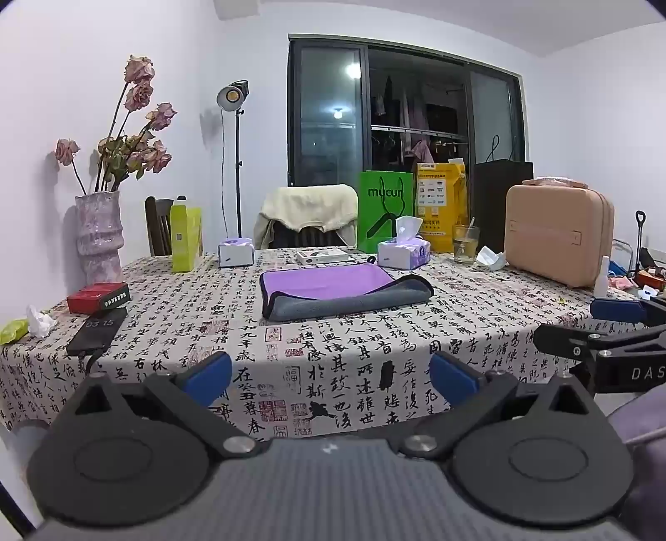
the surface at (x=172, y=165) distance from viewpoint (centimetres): 134
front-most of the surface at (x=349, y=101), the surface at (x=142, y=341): surface at (x=142, y=341)
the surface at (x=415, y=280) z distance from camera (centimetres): 55
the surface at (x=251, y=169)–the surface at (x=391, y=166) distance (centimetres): 185
